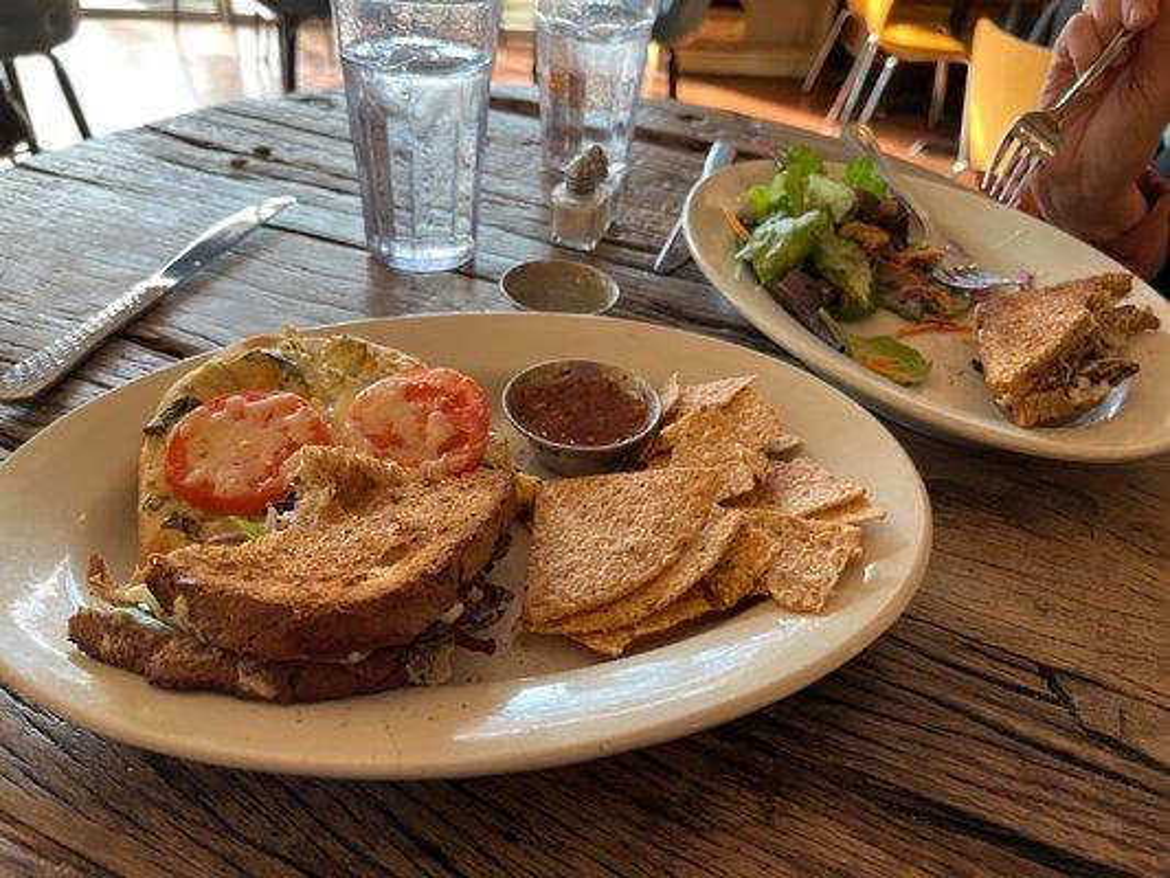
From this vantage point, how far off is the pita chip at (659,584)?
37.3 cm.
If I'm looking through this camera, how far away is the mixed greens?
55.2 cm.
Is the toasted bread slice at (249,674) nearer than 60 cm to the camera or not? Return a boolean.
True
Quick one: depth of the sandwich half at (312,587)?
33.5 cm.
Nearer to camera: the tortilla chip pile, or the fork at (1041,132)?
The tortilla chip pile.
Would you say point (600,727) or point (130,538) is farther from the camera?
Point (130,538).
